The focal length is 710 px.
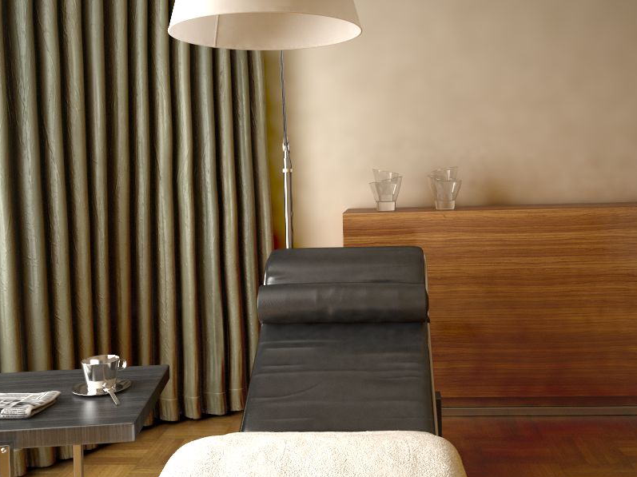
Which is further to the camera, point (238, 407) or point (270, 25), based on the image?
point (238, 407)

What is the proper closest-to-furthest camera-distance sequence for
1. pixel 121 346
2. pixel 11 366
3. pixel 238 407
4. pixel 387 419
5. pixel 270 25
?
pixel 270 25, pixel 387 419, pixel 11 366, pixel 121 346, pixel 238 407

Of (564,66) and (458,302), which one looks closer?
(458,302)

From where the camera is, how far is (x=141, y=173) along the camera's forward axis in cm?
298

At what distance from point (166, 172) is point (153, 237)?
0.29 metres

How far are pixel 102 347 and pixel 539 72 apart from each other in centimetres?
234

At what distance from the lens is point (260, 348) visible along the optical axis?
7.75 feet

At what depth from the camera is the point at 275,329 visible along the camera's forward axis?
2425 mm

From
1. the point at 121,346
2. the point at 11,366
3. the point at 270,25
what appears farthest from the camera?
the point at 121,346

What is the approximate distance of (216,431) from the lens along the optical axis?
3064 millimetres

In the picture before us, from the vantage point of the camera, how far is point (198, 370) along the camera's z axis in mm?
3159

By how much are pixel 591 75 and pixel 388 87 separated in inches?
38.8

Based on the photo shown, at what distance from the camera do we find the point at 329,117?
3473 millimetres

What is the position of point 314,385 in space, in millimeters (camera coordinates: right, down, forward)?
(-11, 451, 2214)

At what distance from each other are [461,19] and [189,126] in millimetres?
1416

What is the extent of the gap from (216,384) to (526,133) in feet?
6.14

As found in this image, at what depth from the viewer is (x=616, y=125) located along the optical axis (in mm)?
3331

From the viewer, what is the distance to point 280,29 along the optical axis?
1845 millimetres

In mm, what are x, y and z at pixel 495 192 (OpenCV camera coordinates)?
(872, -227, 3422)

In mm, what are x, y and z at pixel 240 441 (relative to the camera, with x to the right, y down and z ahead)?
(-167, 435, 1561)

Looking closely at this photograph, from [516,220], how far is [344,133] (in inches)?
38.3

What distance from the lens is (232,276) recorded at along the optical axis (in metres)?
3.21
